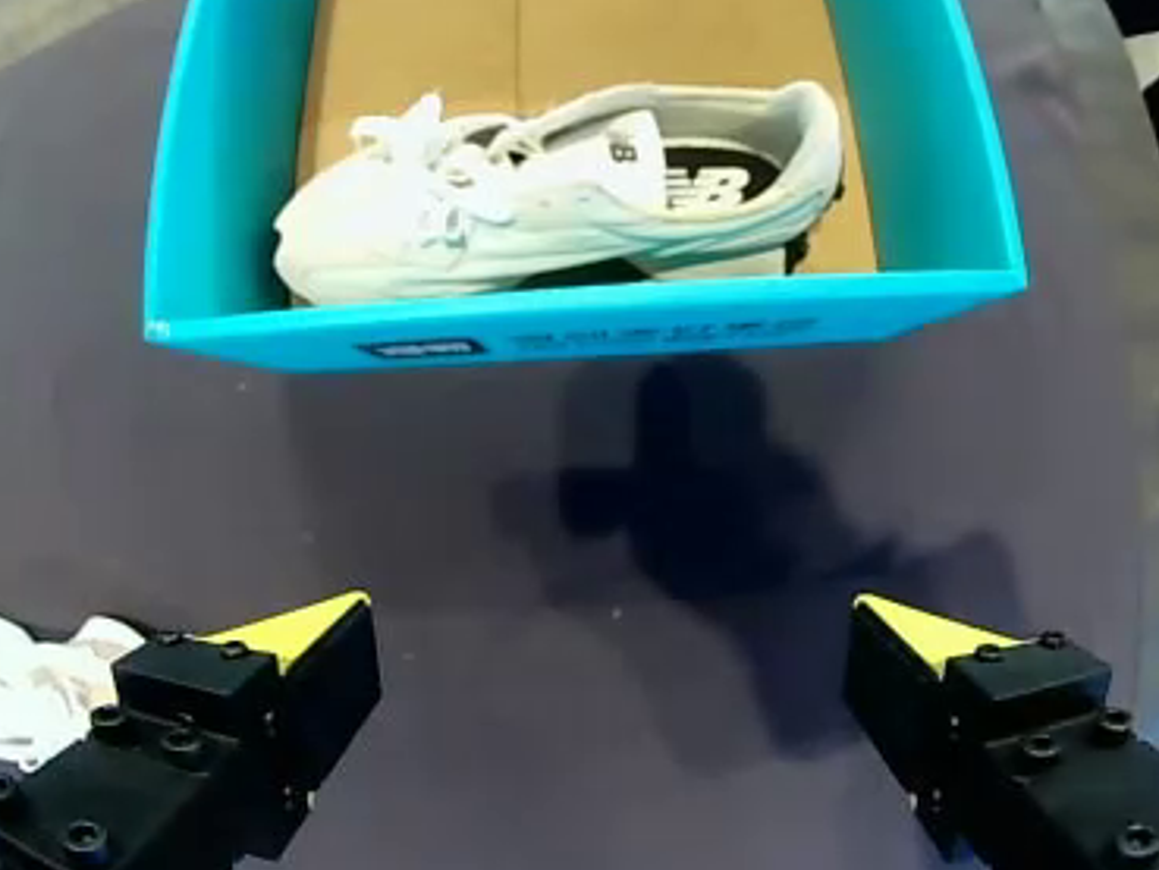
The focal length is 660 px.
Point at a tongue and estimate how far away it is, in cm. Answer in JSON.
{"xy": [617, 158], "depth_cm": 27.7}
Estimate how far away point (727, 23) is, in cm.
38.6
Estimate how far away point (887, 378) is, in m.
0.371
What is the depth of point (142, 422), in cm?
35.5
